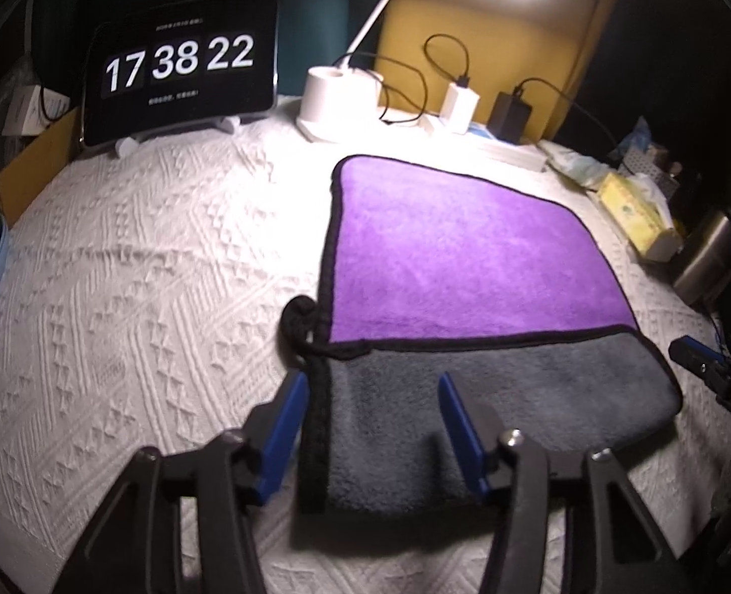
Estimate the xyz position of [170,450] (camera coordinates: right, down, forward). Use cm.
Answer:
(-9.4, 7.3, 11.2)

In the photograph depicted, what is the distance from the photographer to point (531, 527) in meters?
0.043

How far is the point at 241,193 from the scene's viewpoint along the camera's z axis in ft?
0.754

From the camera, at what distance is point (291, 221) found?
218 millimetres

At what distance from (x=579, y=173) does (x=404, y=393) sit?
16.74 inches

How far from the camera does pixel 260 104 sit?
0.302 metres

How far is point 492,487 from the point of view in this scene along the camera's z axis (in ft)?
0.202

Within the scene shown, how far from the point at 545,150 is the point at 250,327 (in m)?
0.494

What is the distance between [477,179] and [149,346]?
13.21 inches

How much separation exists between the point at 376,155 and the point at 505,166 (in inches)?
7.71

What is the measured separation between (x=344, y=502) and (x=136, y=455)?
76 millimetres

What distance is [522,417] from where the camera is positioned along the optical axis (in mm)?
137

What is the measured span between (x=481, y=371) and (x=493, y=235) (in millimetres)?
139

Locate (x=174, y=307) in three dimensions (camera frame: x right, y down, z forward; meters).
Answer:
(-0.114, 0.006, 0.158)

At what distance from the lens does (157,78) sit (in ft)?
0.753

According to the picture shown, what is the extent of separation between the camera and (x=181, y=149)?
0.259m

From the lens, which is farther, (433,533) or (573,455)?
(433,533)

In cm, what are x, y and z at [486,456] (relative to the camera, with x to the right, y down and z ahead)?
(3.2, 4.2, 6.9)

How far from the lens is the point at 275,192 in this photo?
236 millimetres

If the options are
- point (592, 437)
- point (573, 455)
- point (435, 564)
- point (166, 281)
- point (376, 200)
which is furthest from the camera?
point (376, 200)

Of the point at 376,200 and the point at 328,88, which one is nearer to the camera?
the point at 376,200

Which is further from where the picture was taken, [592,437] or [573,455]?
[592,437]

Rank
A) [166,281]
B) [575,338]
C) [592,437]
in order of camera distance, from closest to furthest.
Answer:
[592,437]
[166,281]
[575,338]
